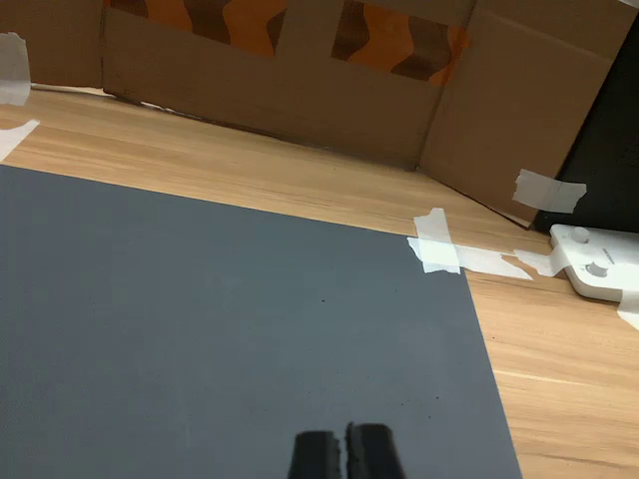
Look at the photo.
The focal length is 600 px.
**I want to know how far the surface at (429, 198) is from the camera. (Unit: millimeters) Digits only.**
562

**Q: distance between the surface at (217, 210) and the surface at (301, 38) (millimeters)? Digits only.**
178

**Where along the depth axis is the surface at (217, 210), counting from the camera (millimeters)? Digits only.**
477

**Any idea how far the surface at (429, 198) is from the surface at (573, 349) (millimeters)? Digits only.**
191

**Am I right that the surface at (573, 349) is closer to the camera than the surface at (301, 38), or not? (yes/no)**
Yes.

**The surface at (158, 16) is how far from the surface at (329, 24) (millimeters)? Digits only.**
152

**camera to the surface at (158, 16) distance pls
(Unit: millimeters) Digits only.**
539

